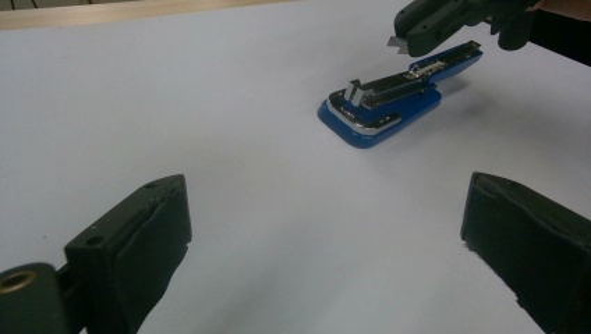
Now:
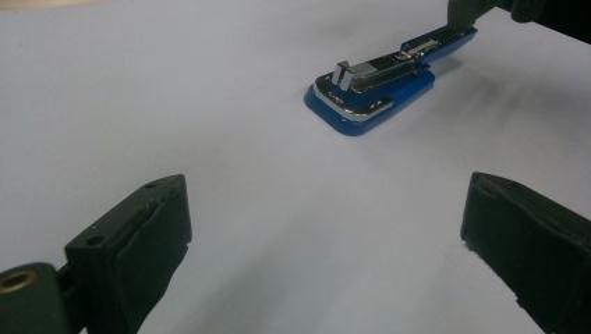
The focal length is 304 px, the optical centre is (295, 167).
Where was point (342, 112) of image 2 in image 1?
[353, 125]
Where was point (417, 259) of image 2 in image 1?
[422, 264]
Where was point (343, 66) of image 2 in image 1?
[355, 83]
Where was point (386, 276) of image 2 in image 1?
[393, 278]
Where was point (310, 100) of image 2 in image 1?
[323, 114]
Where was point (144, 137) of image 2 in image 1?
[170, 143]
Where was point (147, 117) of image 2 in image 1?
[173, 126]
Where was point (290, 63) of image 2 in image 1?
[305, 80]
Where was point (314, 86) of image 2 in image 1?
[327, 102]
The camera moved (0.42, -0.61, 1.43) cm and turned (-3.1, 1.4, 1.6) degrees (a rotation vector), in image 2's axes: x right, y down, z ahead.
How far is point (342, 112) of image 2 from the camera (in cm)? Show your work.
Match in image 1: (353, 125)
Lens distortion: small
Corrected for the turn = (353, 125) rotated by (3.1, -1.4, -1.6) degrees = (344, 107)
Parallax in y = 107 - 112 = -5 px, too small to triangulate
Depth by eye ~ 22.0 cm
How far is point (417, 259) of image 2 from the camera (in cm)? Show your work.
Match in image 1: (422, 264)
Lens distortion: small
Corrected for the turn = (422, 264) rotated by (3.1, -1.4, -1.6) degrees = (414, 242)
Parallax in y = 242 - 259 = -17 px
Pixels from centre = 242 - 167 = 75 px
Depth = (focal length * move down - pixels from centre * move ahead) / parallax = (304 * (-0.61) - 75 * 1.43) / (-17) = (-185.44 - 107.25) / (-17) = -292.69 / (-17) = 17.2 cm
